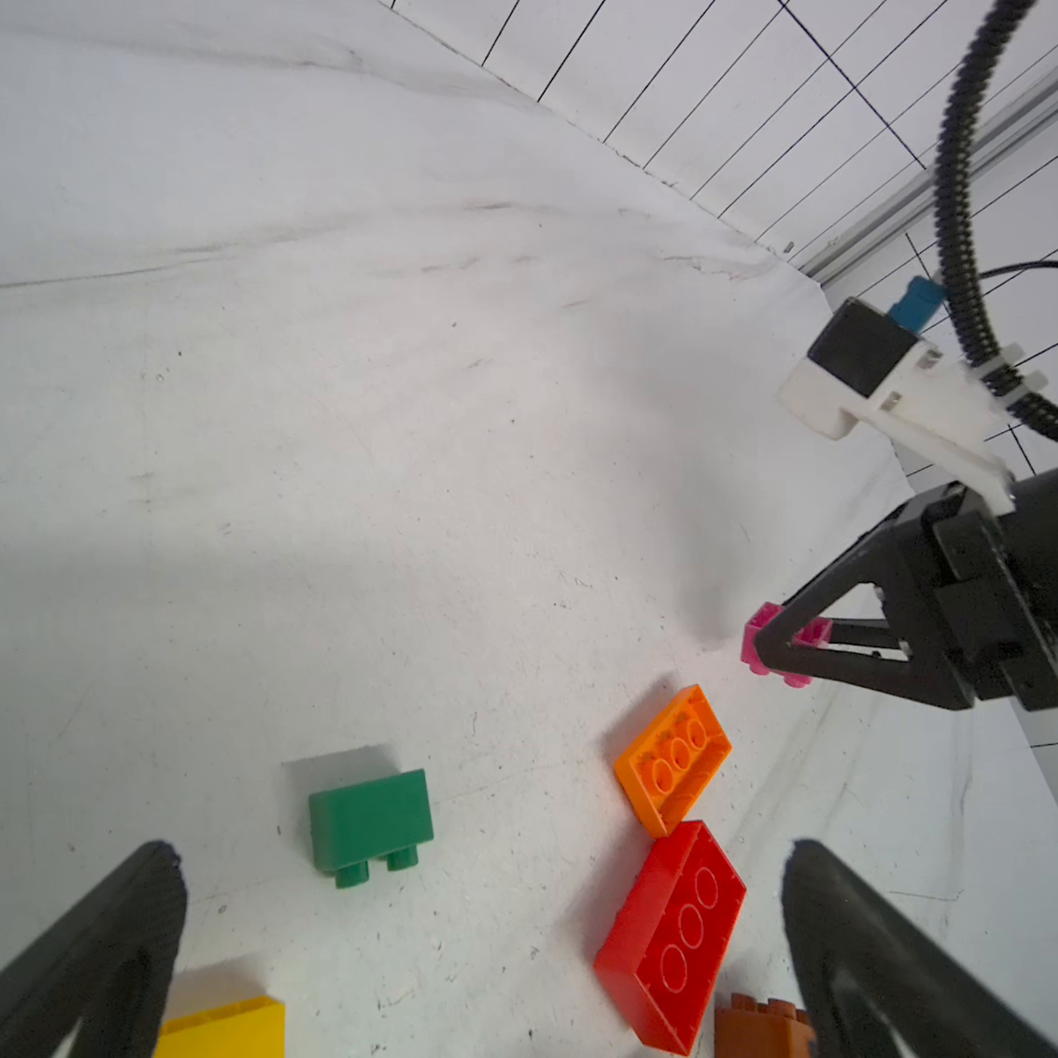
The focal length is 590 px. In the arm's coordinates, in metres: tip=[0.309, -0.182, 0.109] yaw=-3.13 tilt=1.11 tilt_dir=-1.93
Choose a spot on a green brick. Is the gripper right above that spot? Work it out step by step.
Green brick: at (368, 817)
Spot straight below the gripper: (276, 880)
Error right in the image ≈ 0.018 m
Error up in the image ≈ 0.014 m
Image right, in the arm's axes = (cos(yaw), sin(yaw)) = (cos(-3.13), sin(-3.13)) = (-1.000, -0.012)
Image up, in the arm's axes = (-sin(yaw), cos(yaw)) = (0.012, -1.000)
Move = error right × image right + error up × image up = 0.018 × (-1.000, -0.012) + 0.014 × (0.012, -1.000) = (-0.018, -0.014) m
Goal = tip + move = (0.309, -0.182) + (-0.018, -0.014) = (0.291, -0.196) m
Length of the move = √((-0.018)² + (-0.014)²) = 0.023 m
Lined up (within 0.02 m)? 0.023 ≥ 0.02, so no
